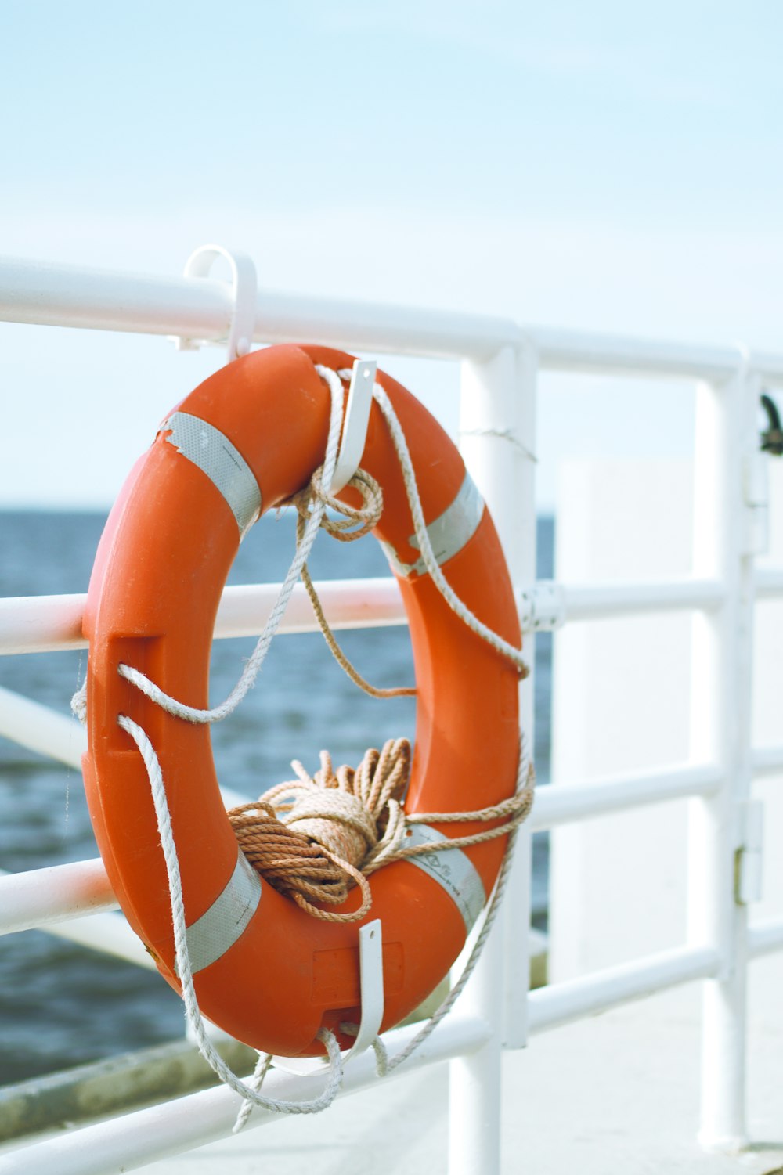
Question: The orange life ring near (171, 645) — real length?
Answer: 2.3 ft

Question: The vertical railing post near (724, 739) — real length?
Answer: 3.7 ft

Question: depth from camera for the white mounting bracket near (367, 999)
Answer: 6.9 ft

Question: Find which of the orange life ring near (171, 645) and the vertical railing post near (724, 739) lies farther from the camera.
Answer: the vertical railing post

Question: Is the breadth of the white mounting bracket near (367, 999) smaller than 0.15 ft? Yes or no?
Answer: yes

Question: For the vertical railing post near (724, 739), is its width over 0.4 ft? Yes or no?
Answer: no

